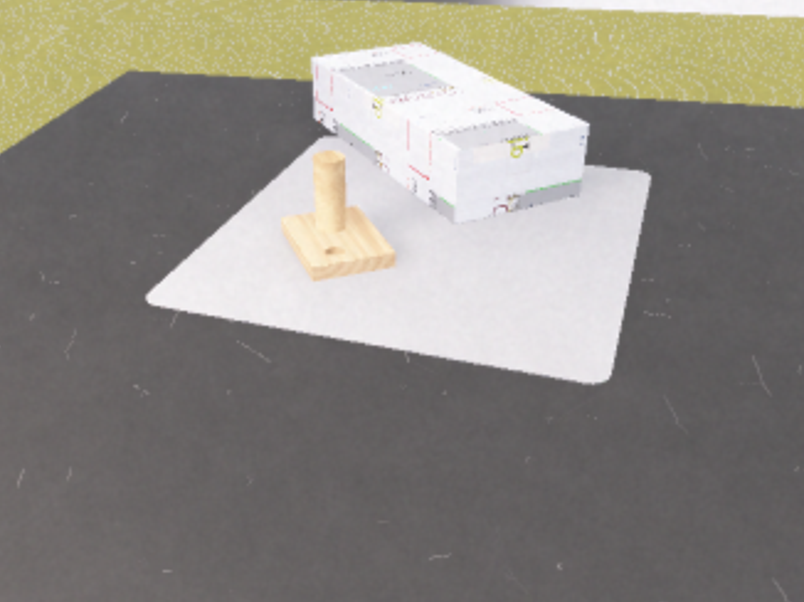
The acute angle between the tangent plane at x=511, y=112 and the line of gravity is 90 deg.
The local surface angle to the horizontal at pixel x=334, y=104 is 90 deg.
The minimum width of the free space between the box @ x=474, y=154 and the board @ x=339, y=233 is 5.7 cm.
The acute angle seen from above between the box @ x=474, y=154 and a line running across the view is 62 deg.
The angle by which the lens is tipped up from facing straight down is 59 deg.
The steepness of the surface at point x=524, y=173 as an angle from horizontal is 90 deg.
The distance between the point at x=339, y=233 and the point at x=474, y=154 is 10.9 cm.
